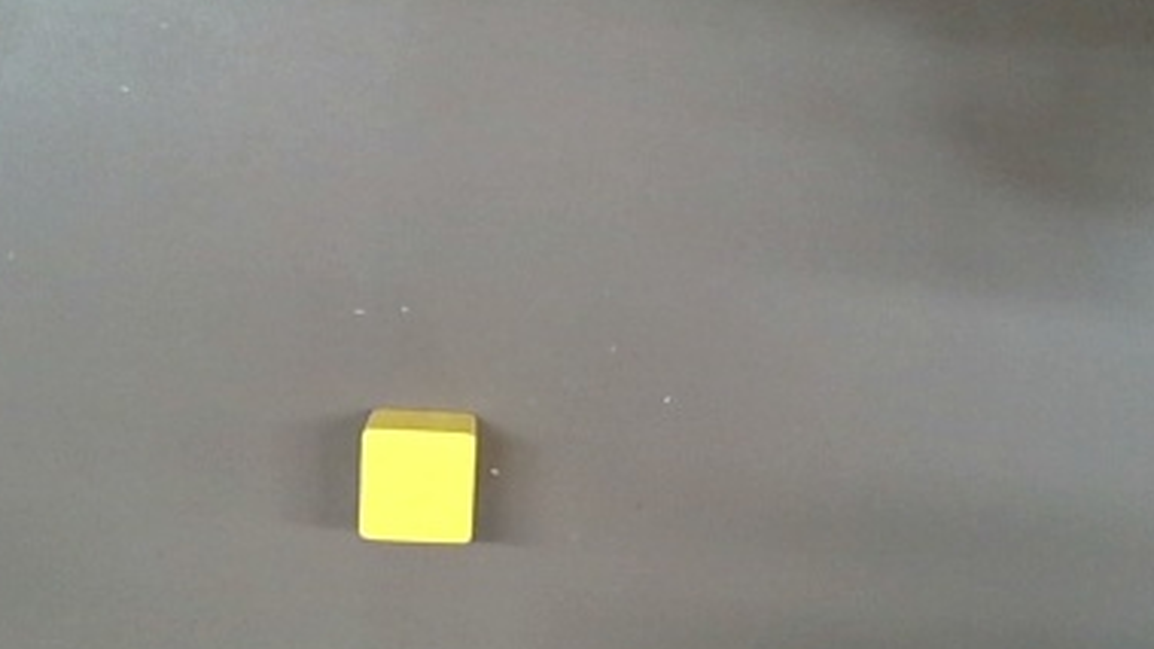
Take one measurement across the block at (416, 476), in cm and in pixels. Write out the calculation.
Real size ~ 5.2 cm
Edges: (360, 476), (479, 476)
Size in the image = 479 - 360 = 119 px
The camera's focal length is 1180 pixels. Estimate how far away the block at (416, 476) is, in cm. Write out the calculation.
Depth = focal length * real size / size in the image = 1180 * 5.2 / 119 = 51.6 cm
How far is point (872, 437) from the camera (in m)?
0.563
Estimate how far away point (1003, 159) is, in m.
0.550
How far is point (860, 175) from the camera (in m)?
0.552
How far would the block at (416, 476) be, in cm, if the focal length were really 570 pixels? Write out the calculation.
Depth = focal length * real size / size in the image = 570 * 5.2 / 119 = 24.9 cm
